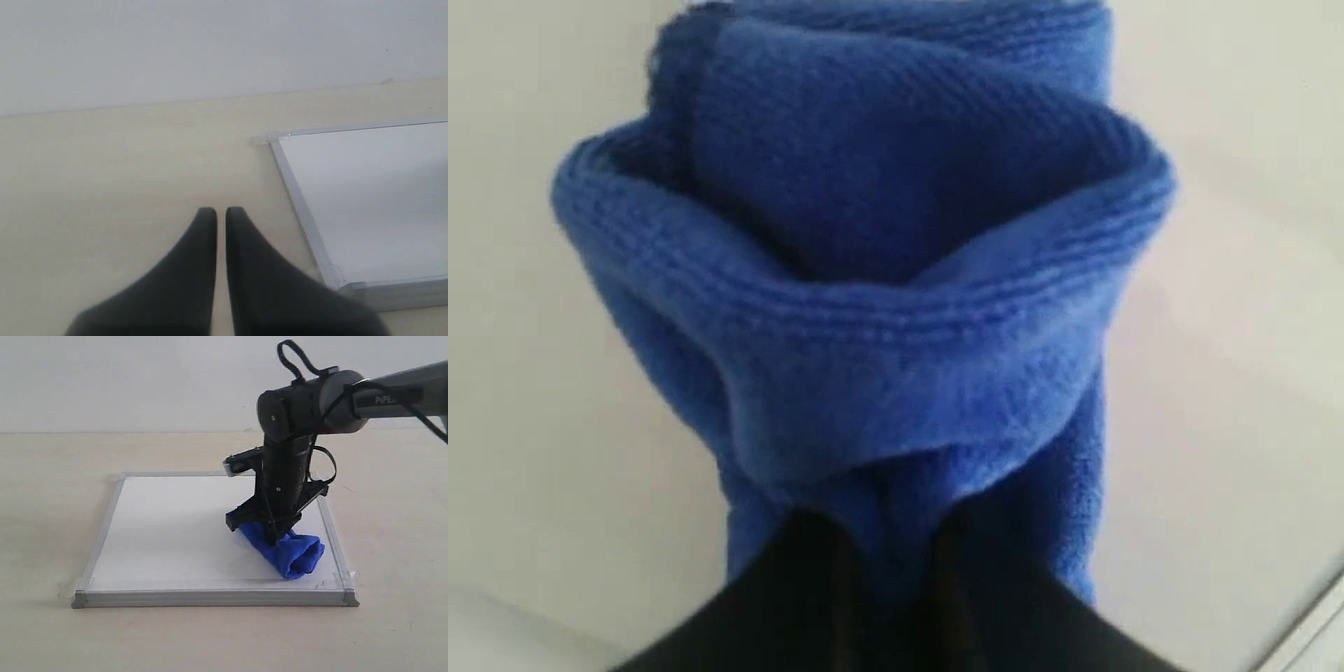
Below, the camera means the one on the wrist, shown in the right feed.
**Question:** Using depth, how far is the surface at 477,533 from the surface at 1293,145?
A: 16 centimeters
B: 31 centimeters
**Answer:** A

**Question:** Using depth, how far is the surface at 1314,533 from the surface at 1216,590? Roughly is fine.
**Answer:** 2 centimeters

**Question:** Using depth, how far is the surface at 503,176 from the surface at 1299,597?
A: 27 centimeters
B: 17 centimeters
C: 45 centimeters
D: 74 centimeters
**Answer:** B

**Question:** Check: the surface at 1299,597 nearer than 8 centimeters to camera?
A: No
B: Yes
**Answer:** A

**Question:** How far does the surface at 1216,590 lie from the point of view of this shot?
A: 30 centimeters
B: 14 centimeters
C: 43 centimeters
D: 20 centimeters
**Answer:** B

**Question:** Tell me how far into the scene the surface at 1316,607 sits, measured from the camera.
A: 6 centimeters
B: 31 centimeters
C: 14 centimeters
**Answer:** C

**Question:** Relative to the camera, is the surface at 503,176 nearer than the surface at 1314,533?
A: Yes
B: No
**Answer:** A

